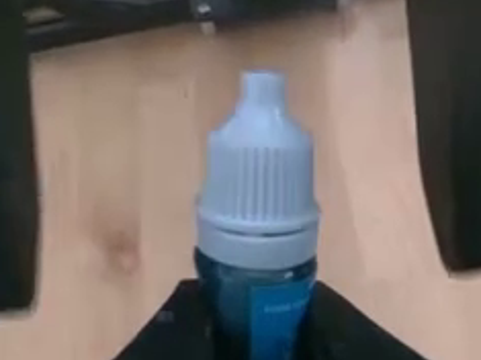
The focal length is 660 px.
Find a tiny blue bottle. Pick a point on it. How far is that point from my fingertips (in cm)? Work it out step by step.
Where the fingertips would meet: at (248, 328), depth ~ 10.9 cm
Tiny blue bottle: at (256, 207), depth ~ 9.2 cm
Forward = object depth - fingertip depth = 9.2 - 10.9 = -1.7 cm
Right of the fingertips ~ 0.0 cm
Down from the fingertips ~ -2.0 cm
Straight-line distance = sqrt(forward**2 + right**2 + down**2) = sqrt((-1.7)**2 + 0.0**2 + (-2.0)**2) = 2.6 cm
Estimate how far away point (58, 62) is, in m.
0.55
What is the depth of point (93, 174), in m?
0.48
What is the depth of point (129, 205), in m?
0.46
